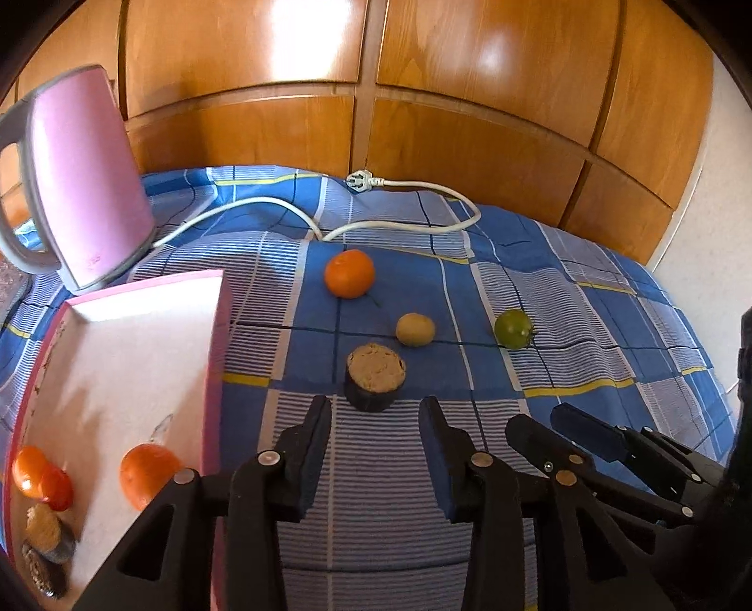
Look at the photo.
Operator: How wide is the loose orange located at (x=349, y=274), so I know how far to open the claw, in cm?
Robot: 4.1 cm
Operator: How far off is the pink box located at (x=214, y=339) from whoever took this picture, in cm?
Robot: 15.3 cm
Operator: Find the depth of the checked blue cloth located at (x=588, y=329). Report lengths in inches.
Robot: 9.4 in
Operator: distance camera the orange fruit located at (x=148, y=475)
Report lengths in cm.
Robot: 8.8 cm
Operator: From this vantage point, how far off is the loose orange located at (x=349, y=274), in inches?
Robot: 8.6 in
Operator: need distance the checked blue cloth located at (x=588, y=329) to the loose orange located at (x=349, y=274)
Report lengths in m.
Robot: 0.245 m
